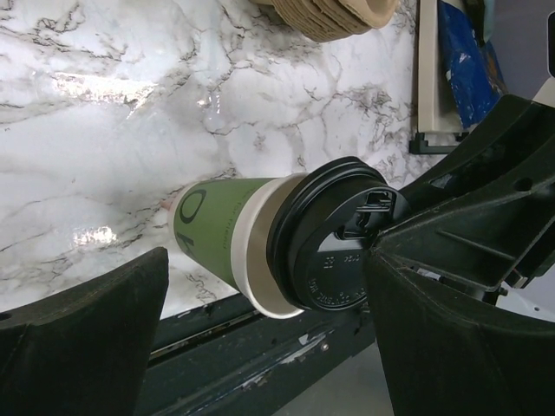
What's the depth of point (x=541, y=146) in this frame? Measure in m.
It's roughly 0.174 meters from the lens.
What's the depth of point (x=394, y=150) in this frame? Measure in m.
It's roughly 0.499 meters from the lens.
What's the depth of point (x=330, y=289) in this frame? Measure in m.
It's roughly 0.178 meters from the lens.
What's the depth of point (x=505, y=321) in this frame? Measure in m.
It's roughly 0.068 meters from the lens.
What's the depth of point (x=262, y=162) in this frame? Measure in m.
It's roughly 0.320 meters from the lens.
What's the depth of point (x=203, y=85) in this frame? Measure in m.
It's roughly 0.265 meters from the lens.
